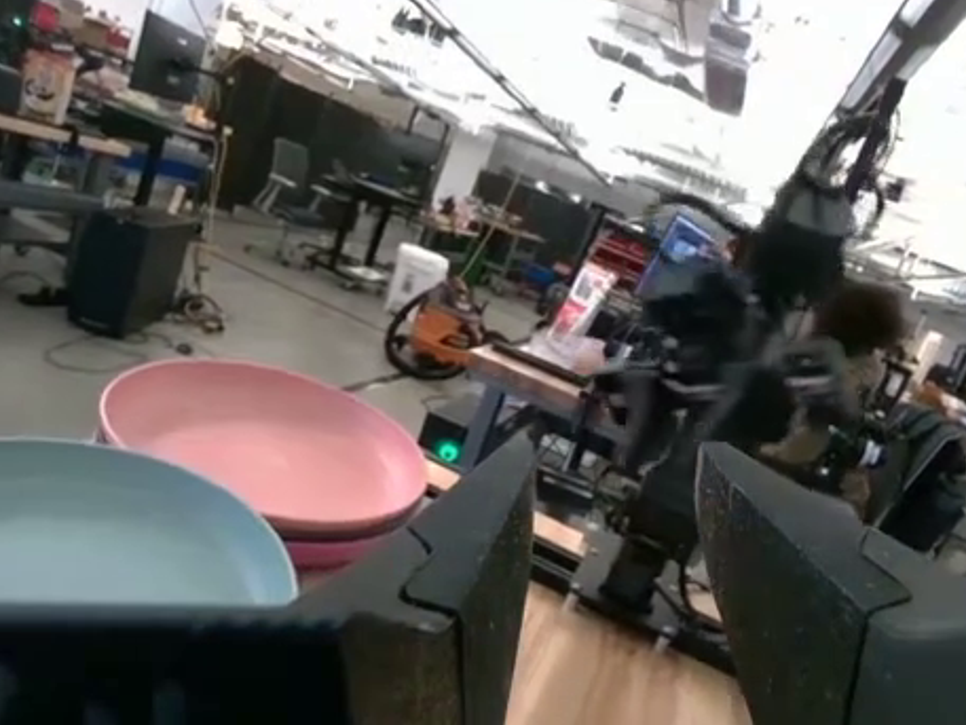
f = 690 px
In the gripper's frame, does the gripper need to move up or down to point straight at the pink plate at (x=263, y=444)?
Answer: down
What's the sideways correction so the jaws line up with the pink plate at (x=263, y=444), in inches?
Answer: 8.8 left
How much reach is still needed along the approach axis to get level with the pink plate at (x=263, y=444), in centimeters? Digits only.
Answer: 33.4
